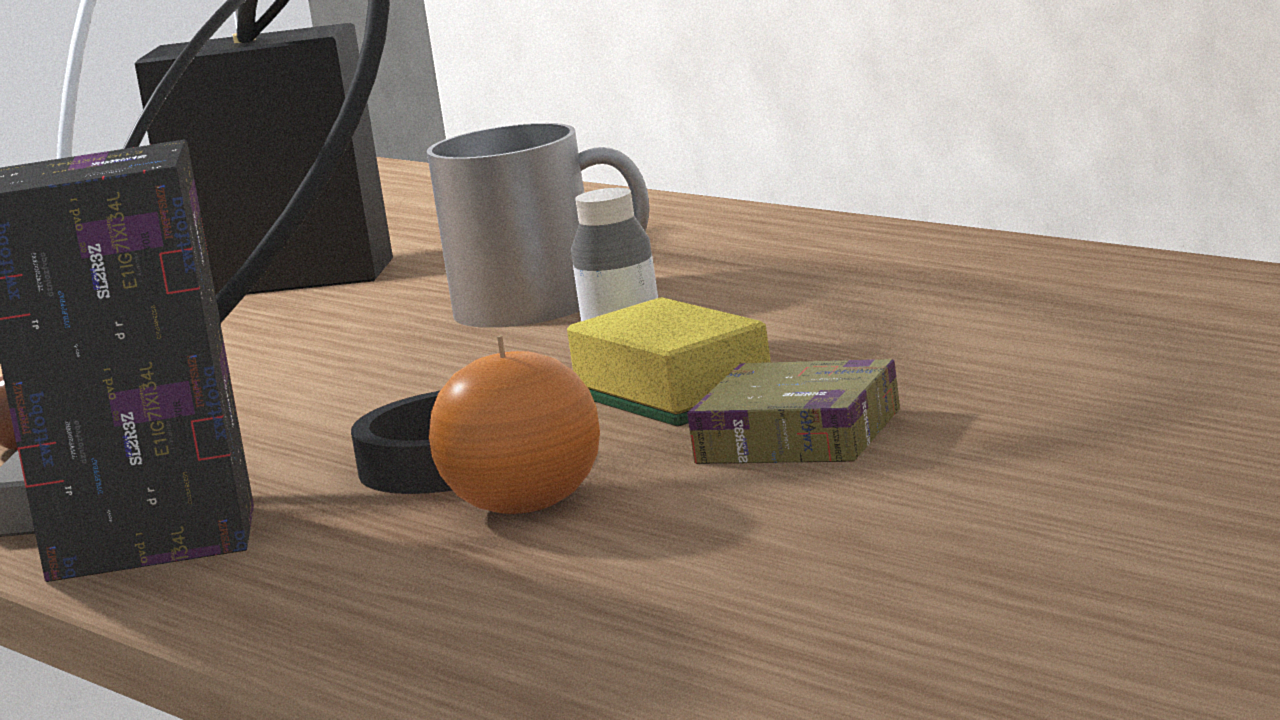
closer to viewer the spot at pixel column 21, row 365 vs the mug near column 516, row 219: the spot at pixel column 21, row 365
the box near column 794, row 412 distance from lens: 4.5 feet
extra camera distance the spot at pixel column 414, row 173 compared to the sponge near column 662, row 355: 2.3 feet
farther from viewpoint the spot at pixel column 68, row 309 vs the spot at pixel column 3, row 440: the spot at pixel column 3, row 440
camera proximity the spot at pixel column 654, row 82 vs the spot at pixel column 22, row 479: the spot at pixel column 22, row 479
